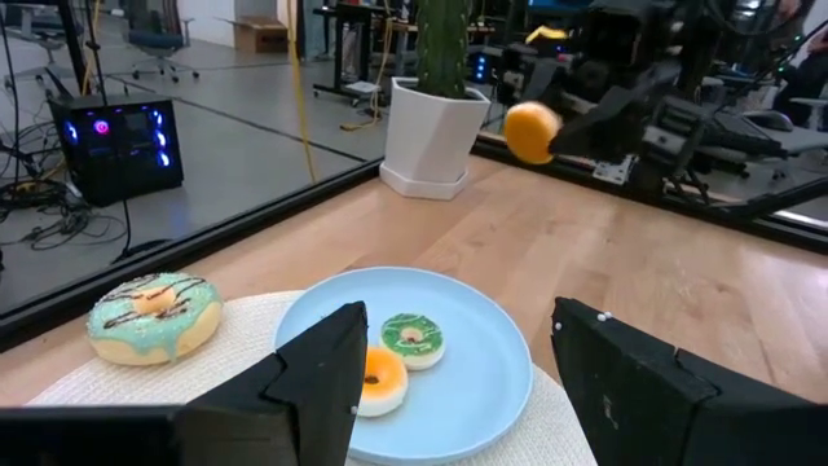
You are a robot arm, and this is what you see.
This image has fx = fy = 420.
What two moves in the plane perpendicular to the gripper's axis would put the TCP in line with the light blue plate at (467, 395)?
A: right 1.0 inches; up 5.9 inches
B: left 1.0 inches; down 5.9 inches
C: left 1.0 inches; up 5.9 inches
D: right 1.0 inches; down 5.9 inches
D
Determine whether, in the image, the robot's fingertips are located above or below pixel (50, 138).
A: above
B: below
B
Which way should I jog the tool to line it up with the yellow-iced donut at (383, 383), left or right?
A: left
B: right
A
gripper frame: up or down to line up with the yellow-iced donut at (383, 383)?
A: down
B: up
A
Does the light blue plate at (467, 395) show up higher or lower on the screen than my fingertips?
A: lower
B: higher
A
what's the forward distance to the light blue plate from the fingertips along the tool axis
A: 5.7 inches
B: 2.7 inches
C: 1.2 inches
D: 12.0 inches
A
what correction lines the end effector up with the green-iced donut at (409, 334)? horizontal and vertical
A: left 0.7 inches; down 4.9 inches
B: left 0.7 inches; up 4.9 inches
A
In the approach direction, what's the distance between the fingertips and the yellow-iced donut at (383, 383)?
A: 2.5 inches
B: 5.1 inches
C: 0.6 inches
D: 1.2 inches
B
